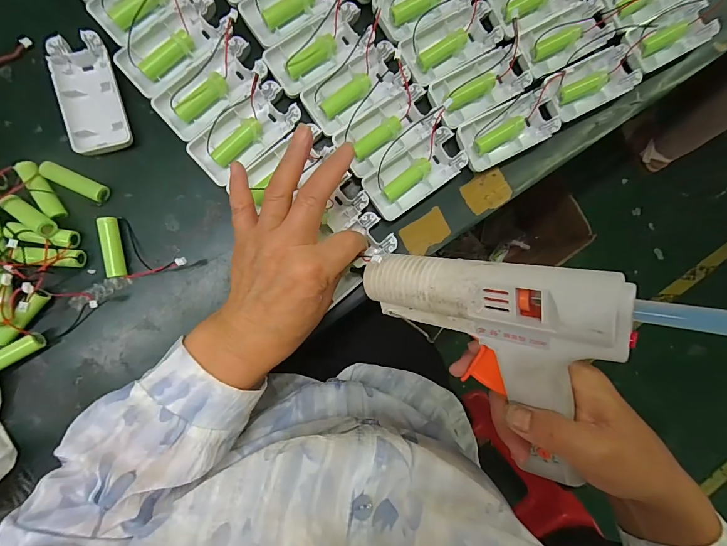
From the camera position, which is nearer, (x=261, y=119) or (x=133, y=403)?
(x=133, y=403)

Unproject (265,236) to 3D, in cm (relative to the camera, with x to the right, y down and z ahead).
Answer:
(-6.9, -2.5, 24.4)

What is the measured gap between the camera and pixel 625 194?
107.0cm

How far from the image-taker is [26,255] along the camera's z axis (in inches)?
10.77

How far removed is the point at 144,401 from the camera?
0.768 ft

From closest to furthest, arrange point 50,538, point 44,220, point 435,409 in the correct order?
point 50,538 < point 44,220 < point 435,409

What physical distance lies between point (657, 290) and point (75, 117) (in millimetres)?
1411

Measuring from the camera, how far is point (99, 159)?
29.6 cm

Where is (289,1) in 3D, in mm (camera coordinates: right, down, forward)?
(-64, -235, 303)

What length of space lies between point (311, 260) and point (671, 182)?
1280 millimetres

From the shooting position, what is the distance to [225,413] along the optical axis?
0.810ft

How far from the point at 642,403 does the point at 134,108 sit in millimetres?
1660

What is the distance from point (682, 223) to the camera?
1.058 meters

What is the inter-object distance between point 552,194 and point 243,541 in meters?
1.072

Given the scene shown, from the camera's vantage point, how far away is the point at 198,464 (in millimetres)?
244

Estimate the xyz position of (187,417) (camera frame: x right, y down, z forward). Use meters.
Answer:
(-0.119, 0.097, 0.237)

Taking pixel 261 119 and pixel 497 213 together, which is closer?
pixel 261 119

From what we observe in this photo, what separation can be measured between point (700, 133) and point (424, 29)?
96.8 centimetres

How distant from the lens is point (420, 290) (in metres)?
0.243

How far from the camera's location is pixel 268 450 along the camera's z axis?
21.7 cm

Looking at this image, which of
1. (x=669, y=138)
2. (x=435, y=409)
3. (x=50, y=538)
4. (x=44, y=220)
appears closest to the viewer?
(x=50, y=538)

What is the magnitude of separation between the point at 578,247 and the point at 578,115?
0.602 m

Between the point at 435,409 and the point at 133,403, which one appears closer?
the point at 133,403
